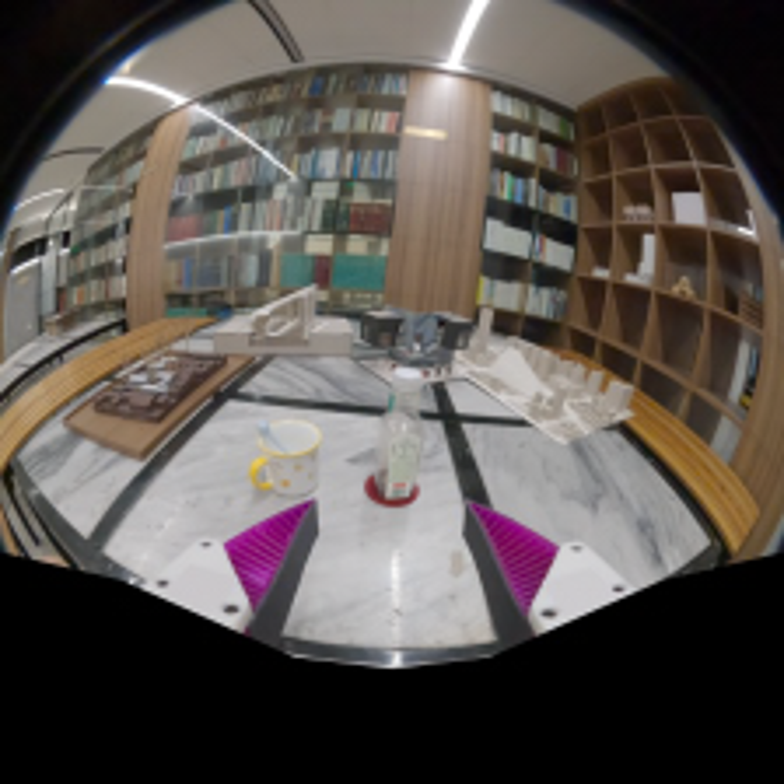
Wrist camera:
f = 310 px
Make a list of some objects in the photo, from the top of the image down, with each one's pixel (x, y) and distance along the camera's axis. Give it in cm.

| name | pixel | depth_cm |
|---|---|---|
| wooden bookshelf | [302, 194] | 208.4 |
| wooden bookshelf | [530, 215] | 243.8 |
| white architectural model | [288, 323] | 110.1 |
| white architectural model | [551, 393] | 99.2 |
| clear glass bottle | [400, 432] | 41.4 |
| yellow and white mug | [292, 470] | 42.2 |

